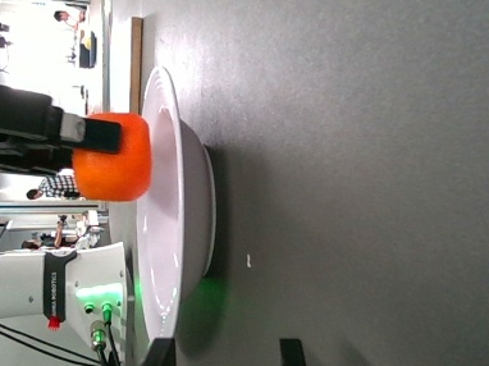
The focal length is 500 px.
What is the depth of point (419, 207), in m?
0.146
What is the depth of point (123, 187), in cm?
38.1
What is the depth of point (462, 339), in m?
0.129
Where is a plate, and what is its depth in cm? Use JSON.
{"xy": [163, 241], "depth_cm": 43.9}
